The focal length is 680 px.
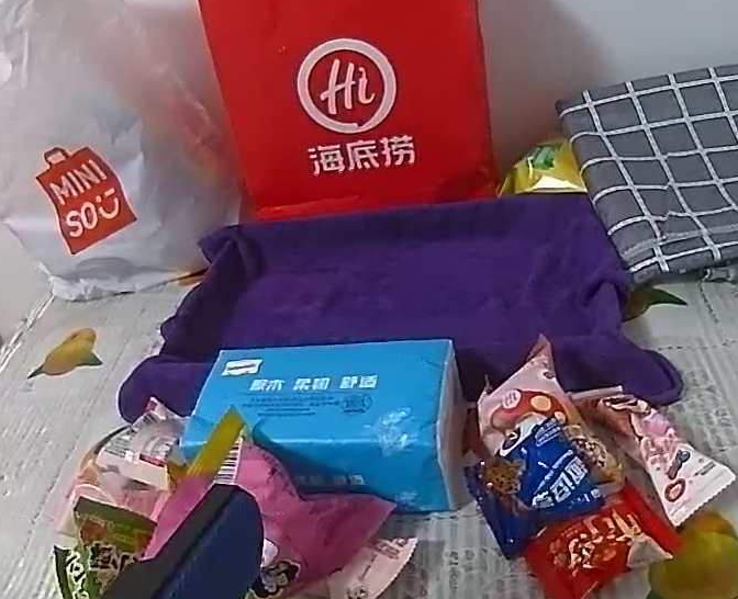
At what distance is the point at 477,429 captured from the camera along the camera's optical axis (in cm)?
39.5

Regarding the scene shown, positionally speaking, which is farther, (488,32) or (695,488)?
(488,32)

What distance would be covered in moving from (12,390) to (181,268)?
0.207 m

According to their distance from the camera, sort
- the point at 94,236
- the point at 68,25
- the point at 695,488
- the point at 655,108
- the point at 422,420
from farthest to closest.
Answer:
the point at 94,236 → the point at 655,108 → the point at 68,25 → the point at 422,420 → the point at 695,488

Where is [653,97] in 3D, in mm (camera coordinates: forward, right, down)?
(575, 261, -194)

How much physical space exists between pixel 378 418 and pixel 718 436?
200 mm

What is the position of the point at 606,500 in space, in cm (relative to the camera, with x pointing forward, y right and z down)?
(31.6, 11.7, 10.3)

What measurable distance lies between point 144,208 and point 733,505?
0.530m

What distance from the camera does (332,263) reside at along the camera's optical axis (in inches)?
23.87

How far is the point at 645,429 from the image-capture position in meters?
0.345

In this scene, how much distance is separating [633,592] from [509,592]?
62 mm

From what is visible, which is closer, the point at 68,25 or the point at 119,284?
the point at 68,25

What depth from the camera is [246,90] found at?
0.563 m

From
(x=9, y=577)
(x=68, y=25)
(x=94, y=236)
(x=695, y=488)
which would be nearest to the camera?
(x=695, y=488)

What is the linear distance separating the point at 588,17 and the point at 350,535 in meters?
0.513

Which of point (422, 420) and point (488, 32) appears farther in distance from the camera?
point (488, 32)

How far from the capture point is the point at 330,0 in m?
0.507

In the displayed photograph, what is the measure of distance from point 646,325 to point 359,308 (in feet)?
0.730

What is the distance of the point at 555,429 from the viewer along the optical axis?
1.069 feet

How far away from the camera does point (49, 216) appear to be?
62.2cm

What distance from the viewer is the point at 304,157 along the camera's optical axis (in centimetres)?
59.4

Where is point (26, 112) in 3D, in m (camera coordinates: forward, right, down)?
(0.536, -0.316, -0.161)

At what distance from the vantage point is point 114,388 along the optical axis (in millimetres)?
531
